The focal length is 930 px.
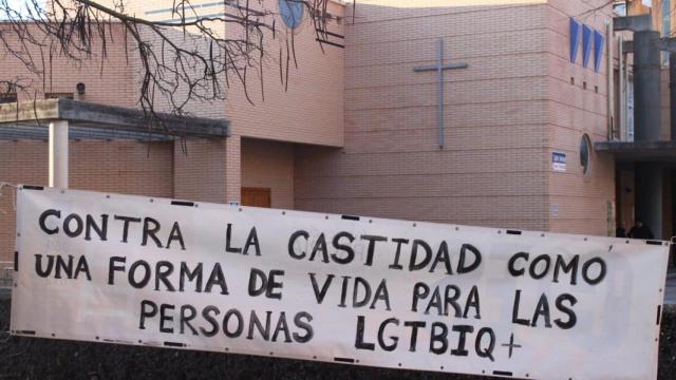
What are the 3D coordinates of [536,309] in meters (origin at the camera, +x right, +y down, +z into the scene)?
(1.20, 0.72, 5.64)

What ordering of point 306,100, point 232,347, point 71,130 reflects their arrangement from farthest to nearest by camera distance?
point 306,100 > point 71,130 > point 232,347

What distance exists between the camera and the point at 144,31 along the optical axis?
19.7 m

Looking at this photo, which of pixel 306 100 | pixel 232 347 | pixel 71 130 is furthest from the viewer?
pixel 306 100

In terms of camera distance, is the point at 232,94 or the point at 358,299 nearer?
the point at 358,299

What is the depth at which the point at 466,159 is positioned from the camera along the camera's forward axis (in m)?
23.6

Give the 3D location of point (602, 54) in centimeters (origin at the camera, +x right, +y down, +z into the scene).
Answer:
(761, -390, 2684)

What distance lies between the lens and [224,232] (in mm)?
5633

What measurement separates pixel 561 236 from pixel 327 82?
1887cm

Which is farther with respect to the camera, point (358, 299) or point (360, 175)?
point (360, 175)

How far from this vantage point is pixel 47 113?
16.3 metres

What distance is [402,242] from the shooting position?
18.5 feet

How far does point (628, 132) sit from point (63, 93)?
17.4 m

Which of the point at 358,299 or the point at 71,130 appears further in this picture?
the point at 71,130

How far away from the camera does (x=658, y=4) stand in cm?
3114

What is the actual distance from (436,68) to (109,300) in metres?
19.0

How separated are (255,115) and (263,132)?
1.70ft

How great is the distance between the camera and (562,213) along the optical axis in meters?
23.5

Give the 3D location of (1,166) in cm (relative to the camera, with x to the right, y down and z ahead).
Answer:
(-781, -55, 2167)

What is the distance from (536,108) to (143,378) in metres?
17.7

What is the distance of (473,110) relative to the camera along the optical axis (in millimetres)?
23547

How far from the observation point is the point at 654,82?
27312 mm

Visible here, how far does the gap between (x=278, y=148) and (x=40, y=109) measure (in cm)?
900
